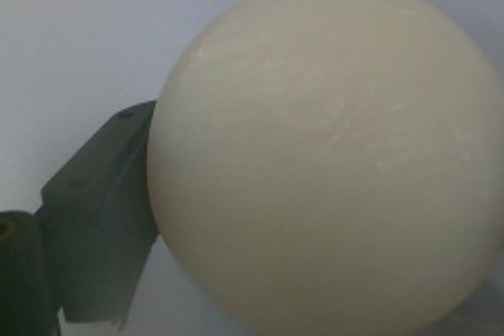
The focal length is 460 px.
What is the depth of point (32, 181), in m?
0.133
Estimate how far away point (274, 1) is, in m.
0.079
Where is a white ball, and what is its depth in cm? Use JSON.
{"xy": [334, 152], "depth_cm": 6.8}
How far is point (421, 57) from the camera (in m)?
0.073
